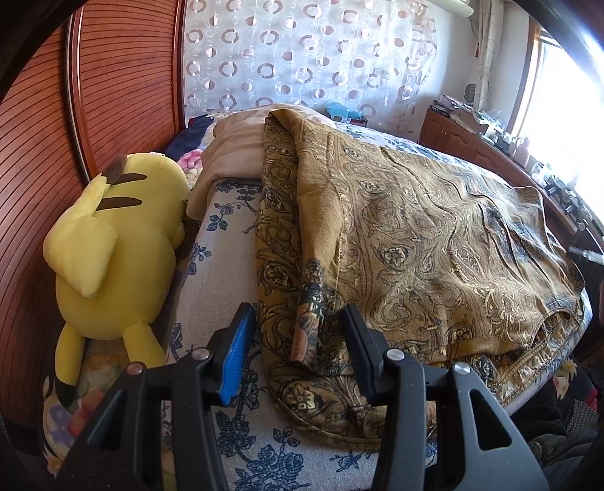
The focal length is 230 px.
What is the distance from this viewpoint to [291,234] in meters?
0.154

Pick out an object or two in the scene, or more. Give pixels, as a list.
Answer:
- window (559, 98)

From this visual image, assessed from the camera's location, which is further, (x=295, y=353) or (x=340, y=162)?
(x=340, y=162)

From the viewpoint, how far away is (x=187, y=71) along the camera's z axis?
135.7cm

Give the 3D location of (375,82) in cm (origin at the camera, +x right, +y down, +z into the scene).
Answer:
(67.0, -149.0, 158.1)

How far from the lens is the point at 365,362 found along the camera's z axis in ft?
0.236

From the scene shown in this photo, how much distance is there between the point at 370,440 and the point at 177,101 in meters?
1.315

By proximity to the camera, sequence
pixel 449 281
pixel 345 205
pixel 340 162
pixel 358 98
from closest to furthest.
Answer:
pixel 449 281 → pixel 345 205 → pixel 340 162 → pixel 358 98

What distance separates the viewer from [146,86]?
1.843 feet

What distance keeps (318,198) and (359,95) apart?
2.101 meters

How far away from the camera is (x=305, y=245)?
0.441ft

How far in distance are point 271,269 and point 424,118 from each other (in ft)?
8.172

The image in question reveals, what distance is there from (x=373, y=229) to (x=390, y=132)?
7.402ft

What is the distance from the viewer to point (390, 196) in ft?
0.635

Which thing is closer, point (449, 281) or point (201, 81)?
point (449, 281)

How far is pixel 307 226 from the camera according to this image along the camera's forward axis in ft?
0.472

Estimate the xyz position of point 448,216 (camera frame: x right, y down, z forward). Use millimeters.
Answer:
(146, -33, 194)

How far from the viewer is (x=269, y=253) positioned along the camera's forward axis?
5.59 inches
